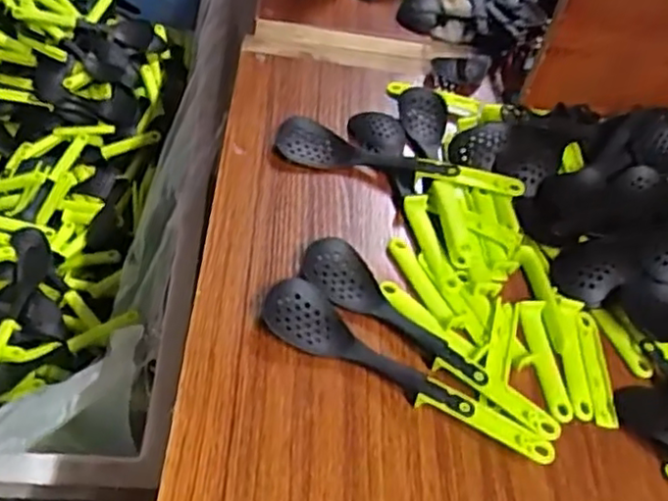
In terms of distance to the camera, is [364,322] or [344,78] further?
[344,78]

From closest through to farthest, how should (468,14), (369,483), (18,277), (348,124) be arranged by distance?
(369,483) < (348,124) < (468,14) < (18,277)

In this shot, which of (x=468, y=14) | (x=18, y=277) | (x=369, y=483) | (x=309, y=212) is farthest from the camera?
(x=18, y=277)

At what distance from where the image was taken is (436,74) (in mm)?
582

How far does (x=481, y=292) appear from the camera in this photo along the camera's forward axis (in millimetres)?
429

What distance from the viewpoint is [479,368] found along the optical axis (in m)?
0.389

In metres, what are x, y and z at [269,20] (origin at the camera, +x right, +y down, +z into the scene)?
(-0.058, -0.205, 0.599)

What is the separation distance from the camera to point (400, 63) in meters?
0.598

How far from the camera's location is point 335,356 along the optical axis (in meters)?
0.387

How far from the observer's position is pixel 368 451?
1.175ft

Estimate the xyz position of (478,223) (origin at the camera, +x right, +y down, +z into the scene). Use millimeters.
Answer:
(100, -19, 465)

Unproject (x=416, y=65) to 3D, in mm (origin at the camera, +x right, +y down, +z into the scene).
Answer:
(73, -165, 598)

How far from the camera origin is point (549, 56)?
521mm

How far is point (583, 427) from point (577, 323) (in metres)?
0.071

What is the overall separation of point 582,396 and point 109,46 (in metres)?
0.810

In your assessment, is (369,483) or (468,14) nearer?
(369,483)

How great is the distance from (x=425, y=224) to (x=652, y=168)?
0.194 metres

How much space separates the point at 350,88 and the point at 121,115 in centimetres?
49.8

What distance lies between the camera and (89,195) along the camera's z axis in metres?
0.871

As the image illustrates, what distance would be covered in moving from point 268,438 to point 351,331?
0.270 feet

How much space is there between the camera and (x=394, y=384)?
1.253 ft

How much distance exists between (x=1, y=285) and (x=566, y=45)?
644 mm

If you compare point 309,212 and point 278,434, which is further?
point 309,212
